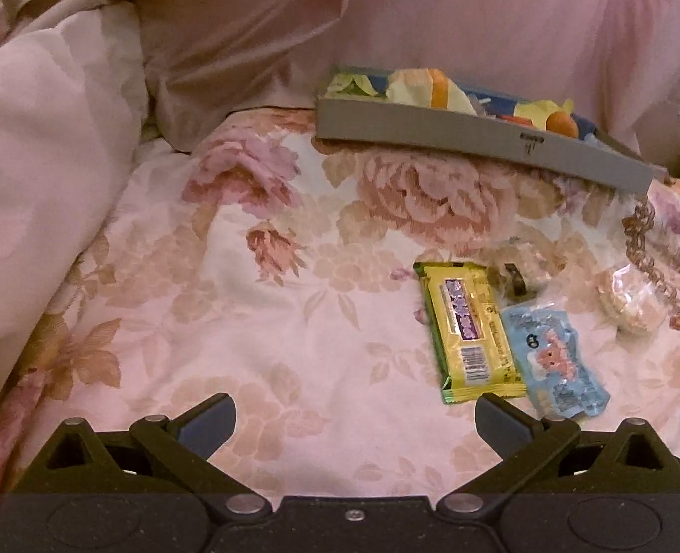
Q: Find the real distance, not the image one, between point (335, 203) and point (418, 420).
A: about 0.191 m
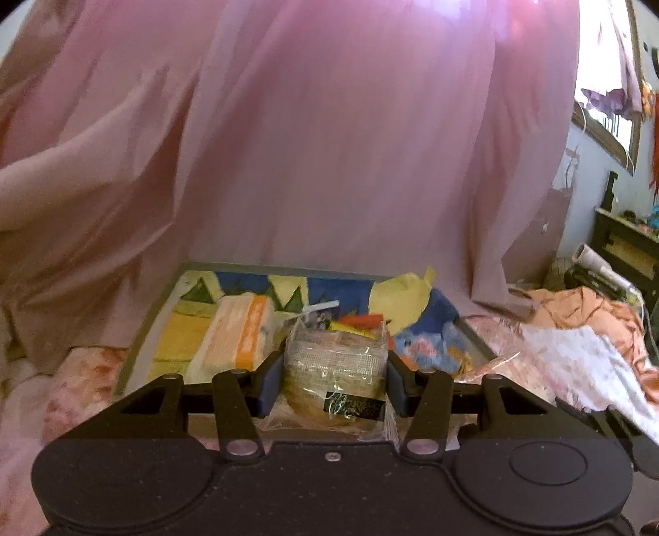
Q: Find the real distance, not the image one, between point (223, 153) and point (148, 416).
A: about 0.390 m
